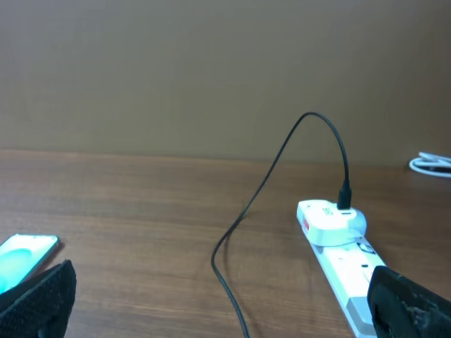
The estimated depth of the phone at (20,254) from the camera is 36.6 centimetres.
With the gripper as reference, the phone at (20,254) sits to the left.
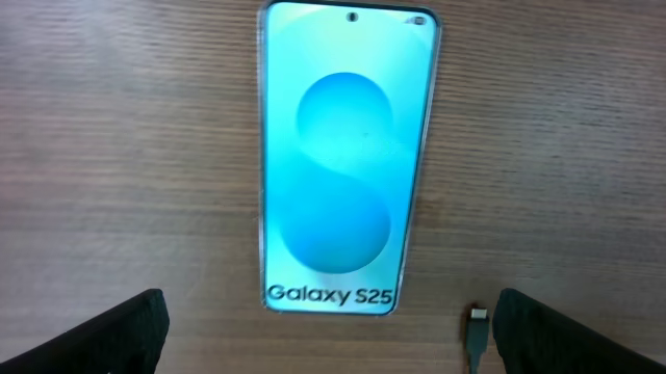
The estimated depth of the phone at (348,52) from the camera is 13.9 centimetres.
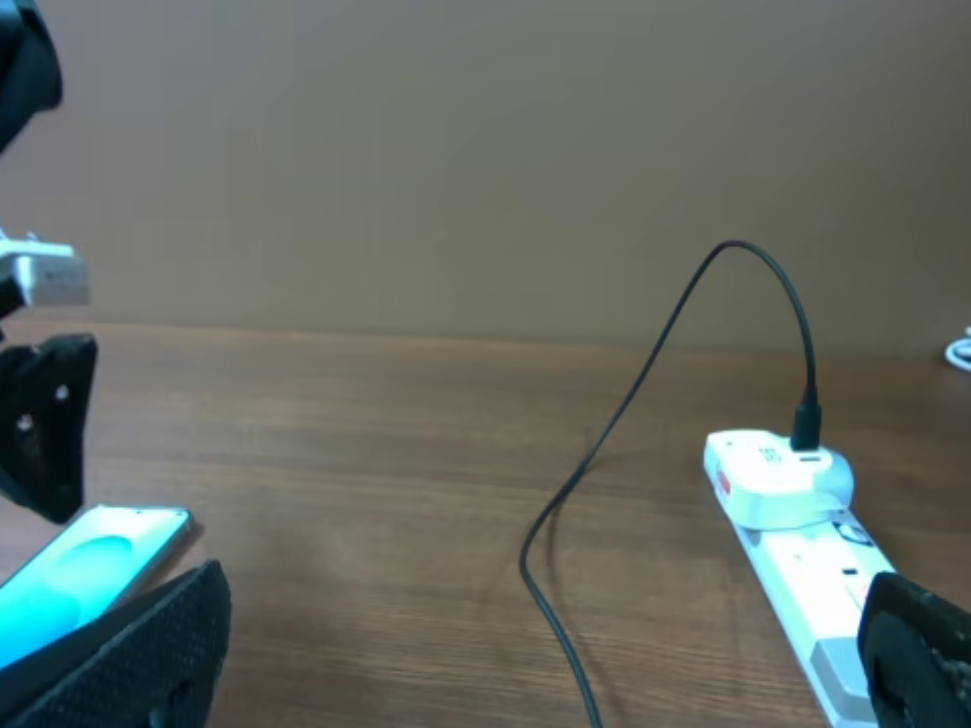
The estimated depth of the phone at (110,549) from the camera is 36.7 centimetres.
